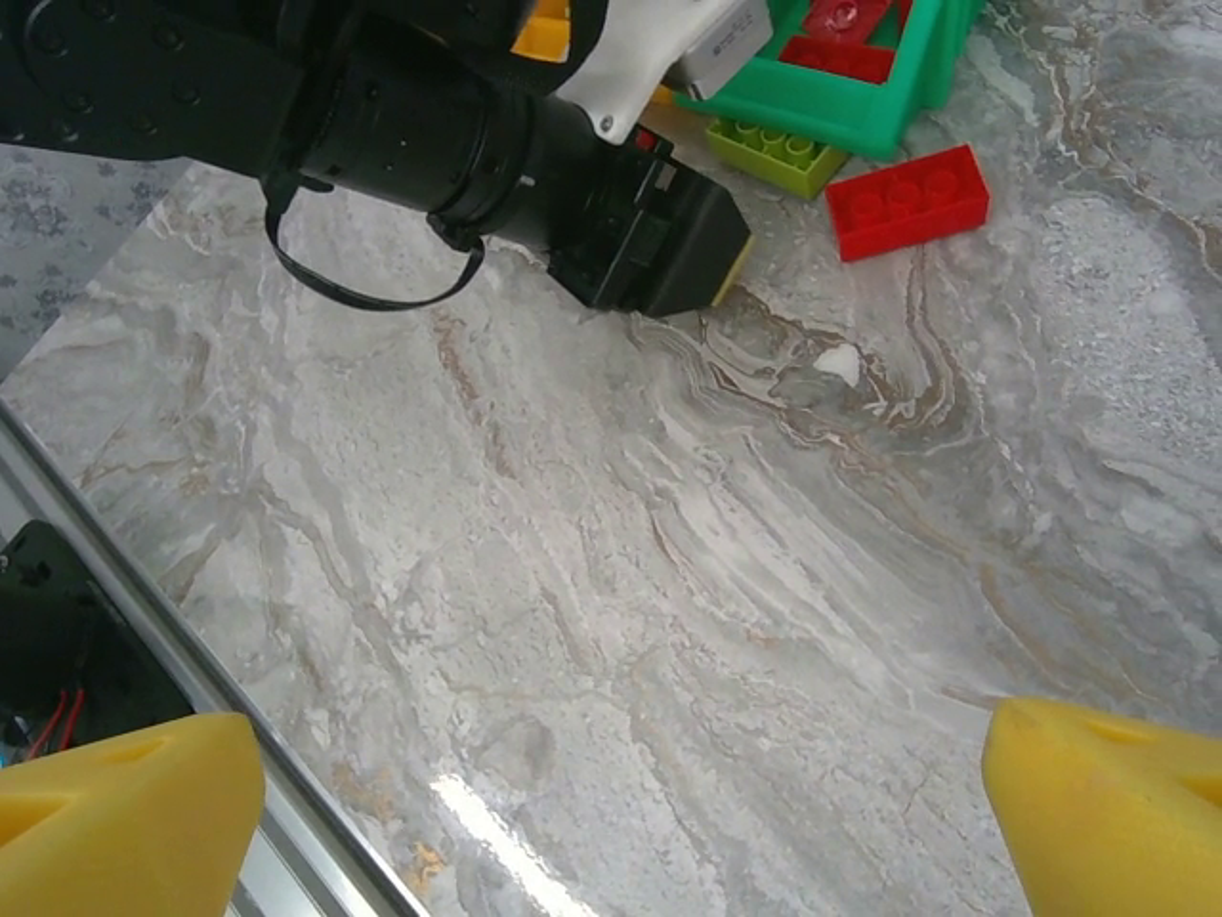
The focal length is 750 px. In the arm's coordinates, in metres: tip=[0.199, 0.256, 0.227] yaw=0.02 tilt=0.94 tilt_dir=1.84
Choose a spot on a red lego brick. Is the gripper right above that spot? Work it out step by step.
Red lego brick: pixel (927, 199)
Where the gripper would land: (812, 794)
Error right in the image ≈ 0.085 m
Error up in the image ≈ 0.237 m
Image right, in the arm's axes = (cos(yaw), sin(yaw)) = (cos(0.02), sin(0.02)) = (1.000, 0.020)
Image up, in the arm's axes = (-sin(yaw), cos(yaw)) = (-0.020, 1.000)
Move = error right · image right + error up · image up = 0.085 · (1.000, 0.020) + 0.237 · (-0.020, 1.000) = (0.080, 0.239) m
Target = tip + move = (0.199, 0.256) + (0.080, 0.239) = (0.279, 0.495) m
Distance to move = √(0.080² + 0.239²) = 0.252 m
Lined up (within 0.02 m)? 0.252 ≥ 0.02, so no
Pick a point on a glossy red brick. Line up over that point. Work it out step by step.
Glossy red brick: pixel (842, 29)
Where the gripper would land: (812, 794)
Error right in the image ≈ 0.067 m
Error up in the image ≈ 0.347 m
Image right, in the arm's axes = (cos(yaw), sin(yaw)) = (cos(0.02), sin(0.02)) = (1.000, 0.020)
Image up, in the arm's axes = (-sin(yaw), cos(yaw)) = (-0.020, 1.000)
Move = error right · image right + error up · image up = 0.067 · (1.000, 0.020) + 0.347 · (-0.020, 1.000) = (0.060, 0.348) m
Target = tip + move = (0.199, 0.256) + (0.060, 0.348) = (0.259, 0.604) m
Distance to move = √(0.060² + 0.348²) = 0.353 m
Already lined up (within 0.02 m)? 0.353 ≥ 0.02, so no
